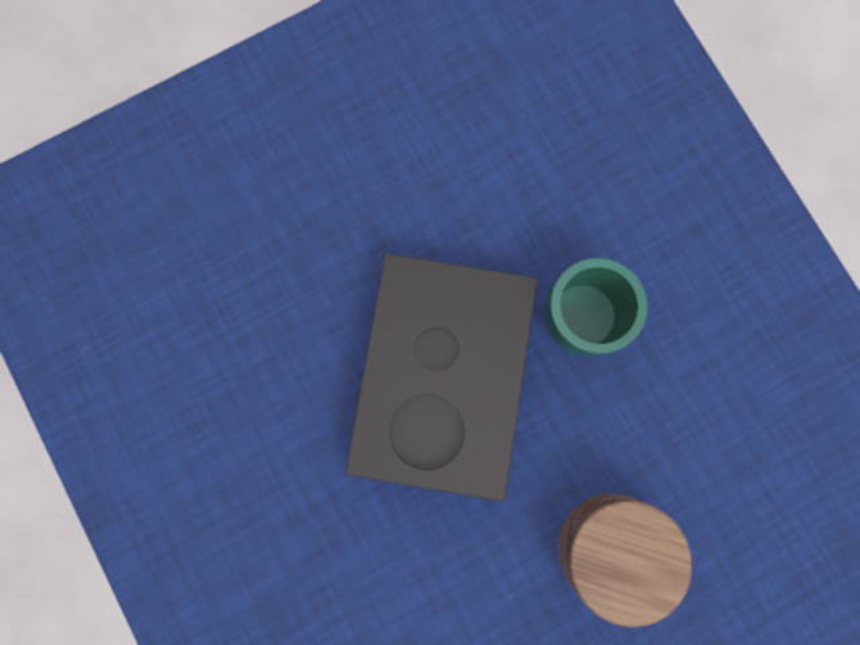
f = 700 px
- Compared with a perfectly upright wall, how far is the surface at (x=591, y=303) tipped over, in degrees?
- 90°.
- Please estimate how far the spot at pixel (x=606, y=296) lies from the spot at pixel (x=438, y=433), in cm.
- 10.0 cm.
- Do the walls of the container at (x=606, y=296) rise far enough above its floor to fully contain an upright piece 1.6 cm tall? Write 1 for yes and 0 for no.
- 1
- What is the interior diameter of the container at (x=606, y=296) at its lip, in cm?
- 3.2 cm.
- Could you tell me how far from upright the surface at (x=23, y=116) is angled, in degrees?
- 90°.
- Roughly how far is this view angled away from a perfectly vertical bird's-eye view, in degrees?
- 8°.
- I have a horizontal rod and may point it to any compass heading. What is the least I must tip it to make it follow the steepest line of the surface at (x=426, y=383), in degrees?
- 0°.
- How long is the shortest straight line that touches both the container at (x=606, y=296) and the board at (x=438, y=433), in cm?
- 0.5 cm.
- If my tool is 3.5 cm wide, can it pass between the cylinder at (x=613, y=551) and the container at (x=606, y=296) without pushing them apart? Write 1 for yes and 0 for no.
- 1
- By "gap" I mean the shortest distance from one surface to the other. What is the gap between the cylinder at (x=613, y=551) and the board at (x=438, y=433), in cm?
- 3.0 cm.
